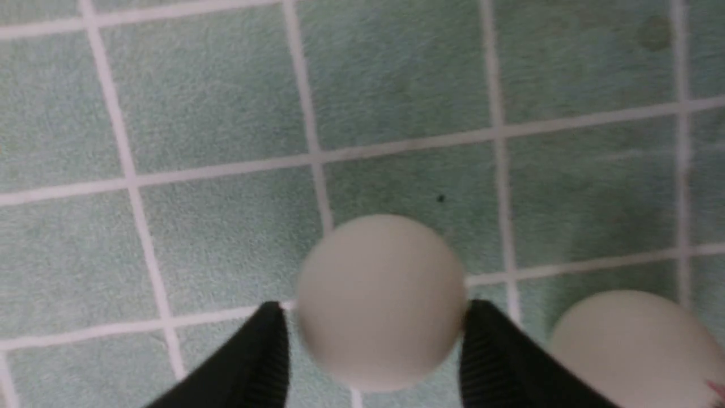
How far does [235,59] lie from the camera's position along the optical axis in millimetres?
127

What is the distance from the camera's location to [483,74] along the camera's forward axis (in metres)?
0.129

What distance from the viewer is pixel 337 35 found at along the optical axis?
126 millimetres

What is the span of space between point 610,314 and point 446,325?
4.2 centimetres

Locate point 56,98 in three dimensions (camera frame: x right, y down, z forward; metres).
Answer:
(-0.076, -0.028, 0.127)

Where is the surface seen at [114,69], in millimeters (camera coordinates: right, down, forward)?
(-62, -35, 126)

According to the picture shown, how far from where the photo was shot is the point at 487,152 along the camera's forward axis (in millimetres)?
133

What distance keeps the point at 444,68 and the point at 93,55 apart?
0.283 ft

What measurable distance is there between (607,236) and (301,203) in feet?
0.272

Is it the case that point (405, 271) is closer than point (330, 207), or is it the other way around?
point (405, 271)

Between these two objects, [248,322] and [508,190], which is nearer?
[248,322]

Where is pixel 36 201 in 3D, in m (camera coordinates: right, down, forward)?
(-0.085, -0.002, 0.132)

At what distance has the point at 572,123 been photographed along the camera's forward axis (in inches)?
5.21

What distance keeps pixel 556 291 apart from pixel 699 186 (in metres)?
0.046

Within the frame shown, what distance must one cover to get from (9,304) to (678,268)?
18.2cm

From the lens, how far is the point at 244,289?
0.139 meters

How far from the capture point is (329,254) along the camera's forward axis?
0.112 meters

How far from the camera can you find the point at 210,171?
0.132 metres

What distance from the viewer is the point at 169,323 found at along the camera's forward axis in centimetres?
14.1

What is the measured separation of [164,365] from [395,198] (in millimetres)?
79

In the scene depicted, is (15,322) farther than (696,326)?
Yes
